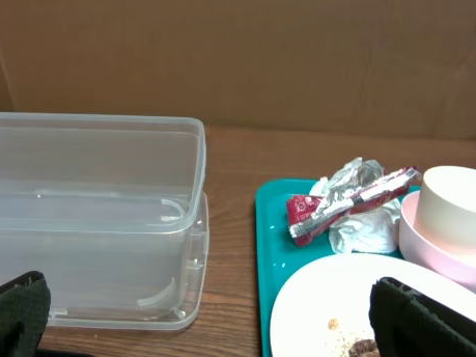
(1) Lining up with the white plate at (x=325, y=293) — what's the left/right and up/down move for the gripper?
Solution: Move 9.6 centimetres to the right and 14.5 centimetres down to align with the white plate at (x=325, y=293).
(2) Can you see if the teal serving tray at (x=283, y=257) is left of the fingertips? True or false?
Solution: false
(3) Which way to the red-and-white wrapper at (x=312, y=212) from the tool tip, left or right?
Solution: The answer is right.
(4) How far are the fingers' ends from the small white cup at (x=457, y=221)?
Solution: Distance is 26.2 centimetres.
(5) With 34 centimetres more along my pointing direction, would I still be short of the white plate at (x=325, y=293)? True or false?
Solution: false
